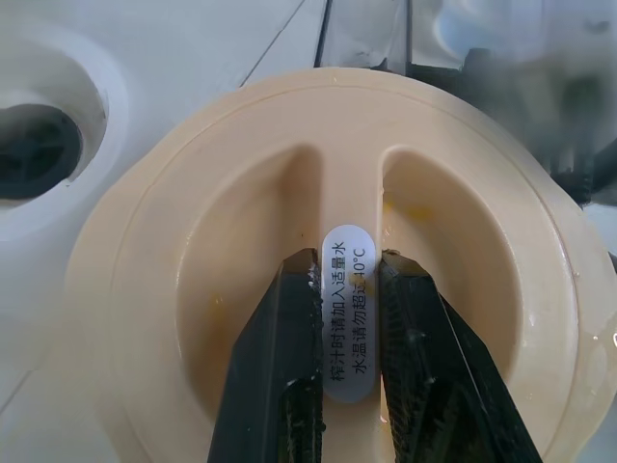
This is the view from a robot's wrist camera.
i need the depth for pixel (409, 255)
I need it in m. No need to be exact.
0.12 metres
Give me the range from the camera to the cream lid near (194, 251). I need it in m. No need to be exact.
0.10 metres
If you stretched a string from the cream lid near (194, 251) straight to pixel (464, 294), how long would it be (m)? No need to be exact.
0.08 metres
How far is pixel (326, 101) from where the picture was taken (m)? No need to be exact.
0.11 metres
